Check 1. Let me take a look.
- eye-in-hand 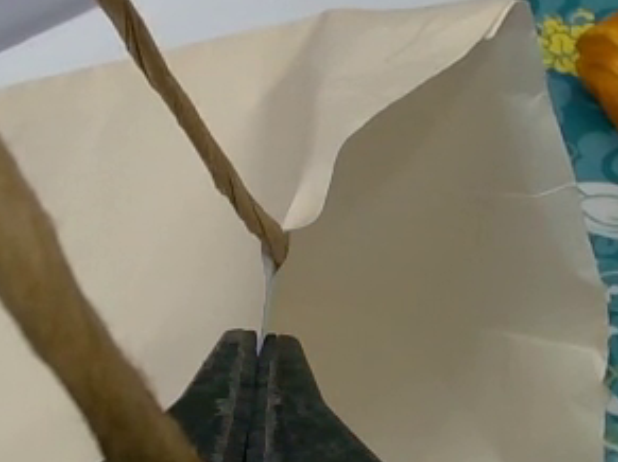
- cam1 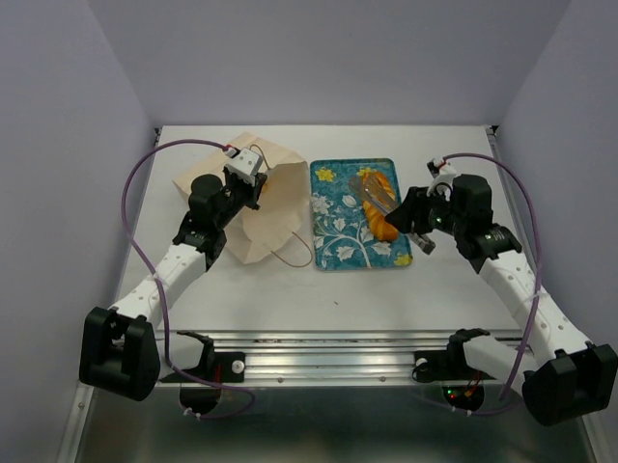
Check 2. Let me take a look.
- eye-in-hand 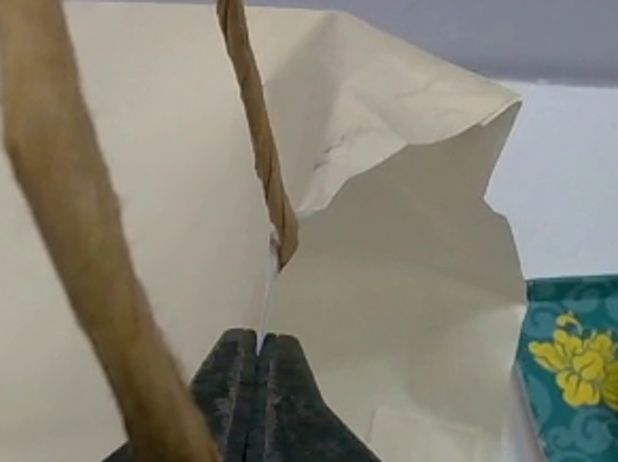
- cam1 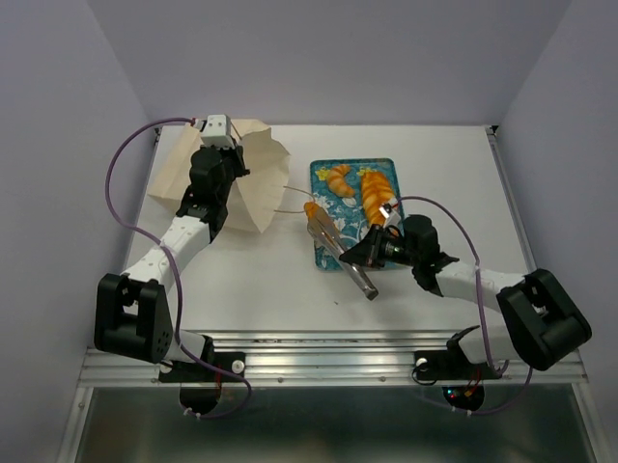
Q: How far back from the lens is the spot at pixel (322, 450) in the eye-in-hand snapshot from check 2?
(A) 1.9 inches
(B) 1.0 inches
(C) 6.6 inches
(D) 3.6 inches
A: (D)
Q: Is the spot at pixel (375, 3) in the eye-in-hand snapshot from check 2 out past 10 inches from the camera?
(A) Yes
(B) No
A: (A)
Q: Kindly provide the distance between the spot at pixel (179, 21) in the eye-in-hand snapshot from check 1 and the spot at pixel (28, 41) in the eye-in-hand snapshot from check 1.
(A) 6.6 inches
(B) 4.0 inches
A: (B)
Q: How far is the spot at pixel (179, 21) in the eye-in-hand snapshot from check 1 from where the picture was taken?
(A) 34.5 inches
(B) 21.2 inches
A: (B)
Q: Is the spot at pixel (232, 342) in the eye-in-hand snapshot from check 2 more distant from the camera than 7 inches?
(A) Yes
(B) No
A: (B)
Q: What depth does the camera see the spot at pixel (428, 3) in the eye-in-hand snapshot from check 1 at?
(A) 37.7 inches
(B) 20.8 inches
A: (B)
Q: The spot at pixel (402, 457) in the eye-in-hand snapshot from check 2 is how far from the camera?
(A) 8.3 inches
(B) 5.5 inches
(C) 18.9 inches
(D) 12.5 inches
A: (A)
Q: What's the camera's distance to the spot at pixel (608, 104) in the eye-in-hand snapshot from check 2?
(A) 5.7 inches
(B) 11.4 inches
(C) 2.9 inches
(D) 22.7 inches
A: (D)
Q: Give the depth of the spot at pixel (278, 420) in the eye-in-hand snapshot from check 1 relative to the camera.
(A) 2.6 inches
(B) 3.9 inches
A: (B)
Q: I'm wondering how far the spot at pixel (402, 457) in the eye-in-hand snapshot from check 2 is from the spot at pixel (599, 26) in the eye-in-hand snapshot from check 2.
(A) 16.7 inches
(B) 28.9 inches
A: (A)
